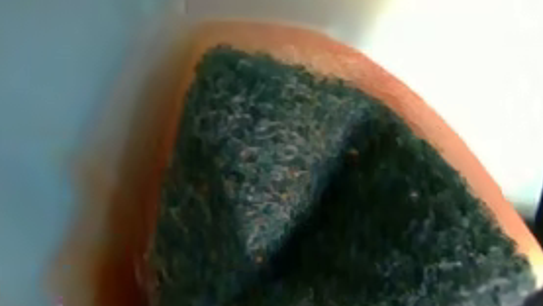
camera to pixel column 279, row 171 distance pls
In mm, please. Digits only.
79

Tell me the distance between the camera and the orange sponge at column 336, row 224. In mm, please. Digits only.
84

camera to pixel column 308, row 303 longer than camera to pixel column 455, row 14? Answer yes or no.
no

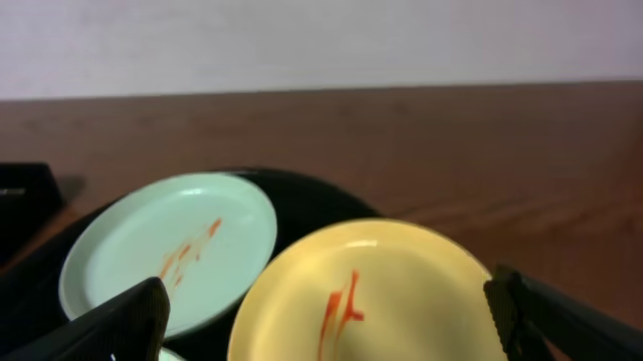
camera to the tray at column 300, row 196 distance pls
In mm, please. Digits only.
358

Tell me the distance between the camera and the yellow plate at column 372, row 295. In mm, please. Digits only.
260

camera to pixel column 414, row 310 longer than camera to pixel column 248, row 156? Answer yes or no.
no

